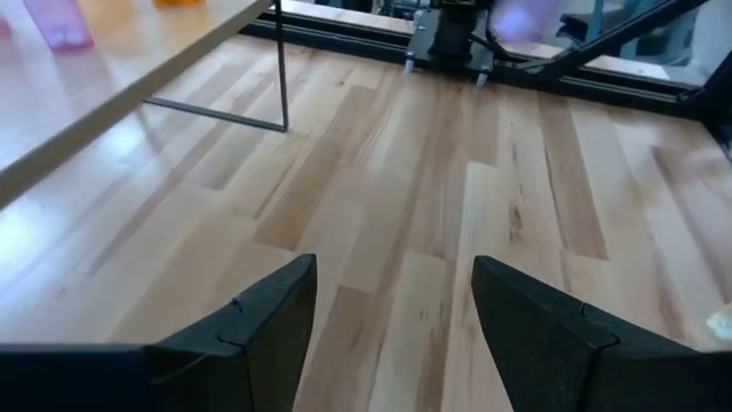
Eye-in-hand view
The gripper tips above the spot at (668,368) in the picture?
yes
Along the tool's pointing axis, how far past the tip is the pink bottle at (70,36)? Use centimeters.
13.8 centimeters
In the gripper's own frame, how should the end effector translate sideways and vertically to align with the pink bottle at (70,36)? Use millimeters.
left: 185 millimeters / up: 77 millimeters
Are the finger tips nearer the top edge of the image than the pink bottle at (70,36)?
no
